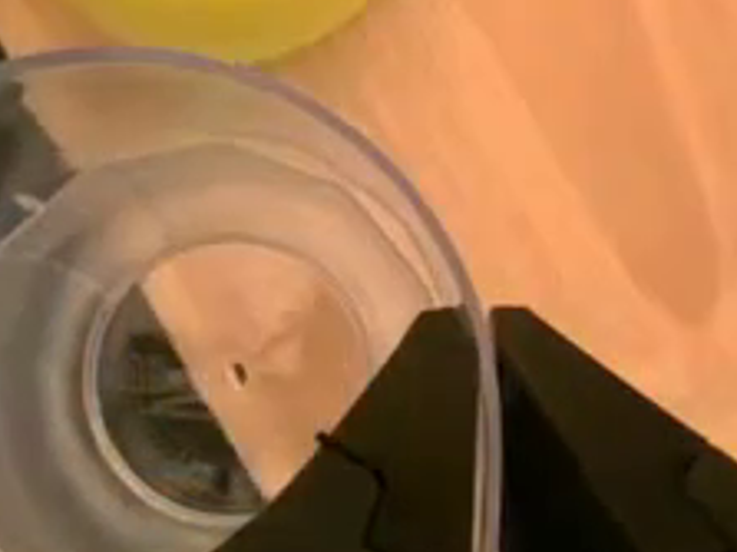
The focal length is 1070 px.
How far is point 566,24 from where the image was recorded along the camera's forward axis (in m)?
0.279

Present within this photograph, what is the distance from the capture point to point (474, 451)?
75 mm

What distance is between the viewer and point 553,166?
281mm

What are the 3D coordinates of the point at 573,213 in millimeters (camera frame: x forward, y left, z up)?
(281, -54, 17)

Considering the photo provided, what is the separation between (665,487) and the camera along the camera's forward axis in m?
0.068

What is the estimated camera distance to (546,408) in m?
0.081

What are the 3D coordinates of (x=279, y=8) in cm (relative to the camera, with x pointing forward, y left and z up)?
(19.9, 1.7, 5.1)

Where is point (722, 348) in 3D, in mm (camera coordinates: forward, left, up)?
(284, -94, -19)

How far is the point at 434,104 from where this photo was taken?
275 mm

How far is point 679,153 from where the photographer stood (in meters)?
0.284

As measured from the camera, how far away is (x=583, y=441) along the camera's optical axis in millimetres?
75

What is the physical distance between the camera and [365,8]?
0.897 feet
